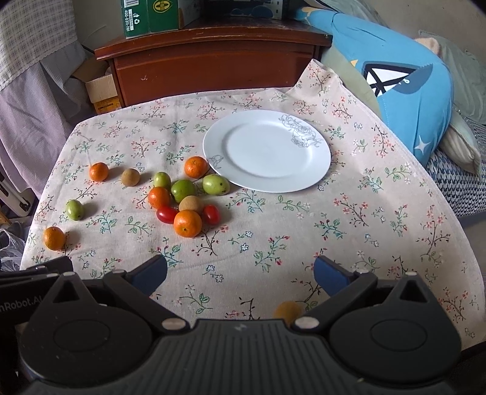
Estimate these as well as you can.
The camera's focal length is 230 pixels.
1. I'm about to grab the green fruit at pixel (x=216, y=185). How wide is it, in cm? Return JSON.
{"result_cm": 3.5}
2. Let me know the depth of the small red fruit at pixel (x=211, y=217). Give it in cm. Return JSON.
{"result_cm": 26.7}
3. What is the distance between the camera and the round white plate at pixel (x=262, y=150), in cm? Return JSON.
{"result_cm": 35.8}
